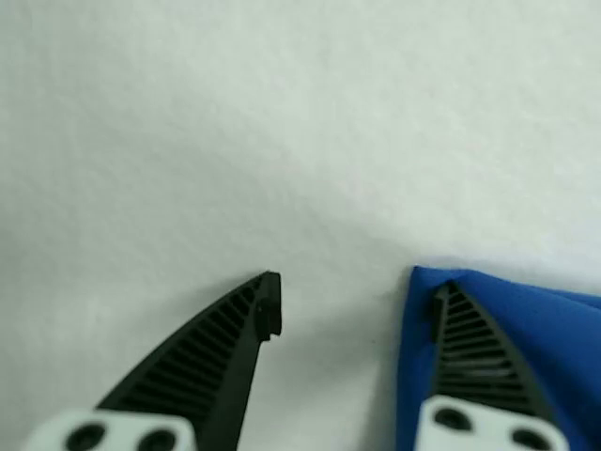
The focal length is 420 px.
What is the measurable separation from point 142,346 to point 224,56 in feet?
0.314

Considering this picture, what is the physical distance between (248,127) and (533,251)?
9.8 cm

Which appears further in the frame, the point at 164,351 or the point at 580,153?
the point at 580,153

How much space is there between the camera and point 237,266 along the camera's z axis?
13.6cm

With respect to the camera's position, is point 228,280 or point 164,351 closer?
point 164,351

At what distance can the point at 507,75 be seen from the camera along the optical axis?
12.3 centimetres

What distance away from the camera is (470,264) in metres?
0.137

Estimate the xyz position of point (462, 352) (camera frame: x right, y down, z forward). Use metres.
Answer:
(0.036, 0.028, 0.094)

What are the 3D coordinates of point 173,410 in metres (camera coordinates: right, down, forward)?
(-0.024, 0.035, 0.081)

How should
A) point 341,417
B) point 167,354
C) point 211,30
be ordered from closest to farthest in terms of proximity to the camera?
point 167,354, point 211,30, point 341,417

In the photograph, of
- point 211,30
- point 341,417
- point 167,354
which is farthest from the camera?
point 341,417

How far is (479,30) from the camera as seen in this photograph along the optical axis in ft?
0.396

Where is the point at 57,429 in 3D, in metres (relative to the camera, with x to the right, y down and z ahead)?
(-0.042, 0.035, 0.073)

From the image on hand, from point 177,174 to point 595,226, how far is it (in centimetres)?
13.1

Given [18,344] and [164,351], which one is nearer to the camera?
[164,351]

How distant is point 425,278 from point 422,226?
0.64 inches

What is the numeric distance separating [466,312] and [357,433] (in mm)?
70

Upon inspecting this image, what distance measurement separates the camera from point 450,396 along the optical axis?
82mm

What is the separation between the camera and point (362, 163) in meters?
0.129

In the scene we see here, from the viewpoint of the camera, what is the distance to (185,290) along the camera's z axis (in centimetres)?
13.7

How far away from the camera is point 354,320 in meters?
0.141

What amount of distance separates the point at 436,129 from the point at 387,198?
0.025 m

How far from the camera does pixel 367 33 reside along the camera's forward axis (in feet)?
0.395
